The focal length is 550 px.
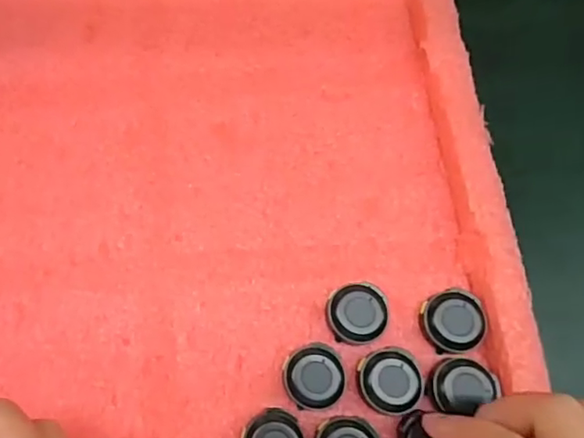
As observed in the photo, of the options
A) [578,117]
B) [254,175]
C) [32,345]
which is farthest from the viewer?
[578,117]

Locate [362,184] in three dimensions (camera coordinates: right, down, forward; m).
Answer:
(0.037, -0.020, 0.315)

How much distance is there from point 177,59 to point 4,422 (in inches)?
8.75

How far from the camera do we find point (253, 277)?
294 mm

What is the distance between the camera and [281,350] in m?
0.285

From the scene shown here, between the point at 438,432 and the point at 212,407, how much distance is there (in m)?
0.103

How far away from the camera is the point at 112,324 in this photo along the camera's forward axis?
0.904 ft

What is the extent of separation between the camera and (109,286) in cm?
28.1

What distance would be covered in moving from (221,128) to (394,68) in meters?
0.109

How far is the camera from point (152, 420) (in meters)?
0.267

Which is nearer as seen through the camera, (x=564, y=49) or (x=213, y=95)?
(x=213, y=95)

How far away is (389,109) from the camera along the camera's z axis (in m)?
0.330

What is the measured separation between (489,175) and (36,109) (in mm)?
255

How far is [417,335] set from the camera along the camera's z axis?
0.971 feet

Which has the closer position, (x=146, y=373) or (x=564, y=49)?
(x=146, y=373)

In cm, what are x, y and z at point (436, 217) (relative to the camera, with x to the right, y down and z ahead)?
(7.5, -0.1, 31.4)

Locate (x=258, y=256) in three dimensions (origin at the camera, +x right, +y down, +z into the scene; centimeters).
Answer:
(-1.9, 2.0, 29.7)

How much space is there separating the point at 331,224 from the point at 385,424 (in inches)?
4.04

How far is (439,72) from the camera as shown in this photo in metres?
0.320

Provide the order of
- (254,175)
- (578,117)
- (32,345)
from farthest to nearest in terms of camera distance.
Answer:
(578,117), (254,175), (32,345)

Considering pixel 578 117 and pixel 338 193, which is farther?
pixel 578 117

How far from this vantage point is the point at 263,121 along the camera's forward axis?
31.8 centimetres

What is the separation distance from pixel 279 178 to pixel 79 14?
0.162m
